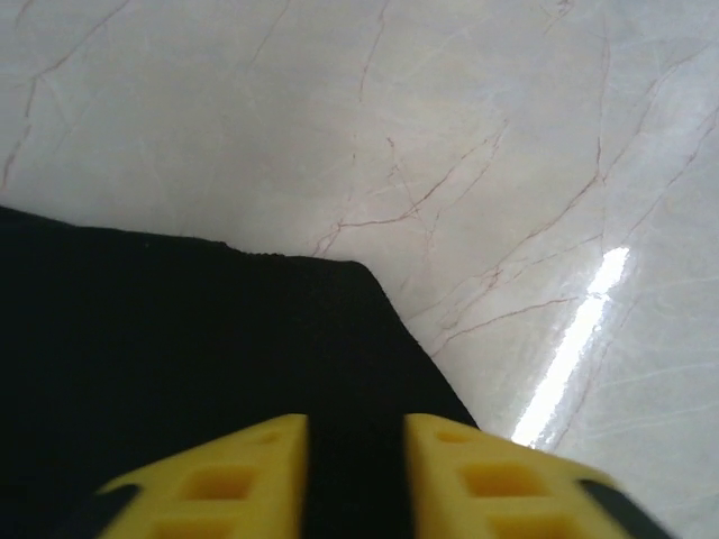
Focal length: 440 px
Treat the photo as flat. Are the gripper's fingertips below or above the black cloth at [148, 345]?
The gripper's fingertips appear below the black cloth at [148, 345] in the photo.
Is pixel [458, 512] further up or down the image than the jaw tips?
In the image, pixel [458, 512] appears further down.
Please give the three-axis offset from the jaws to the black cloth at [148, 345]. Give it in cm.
Approximately 4.6 cm to the left, 1.5 cm up and 1.2 cm forward.
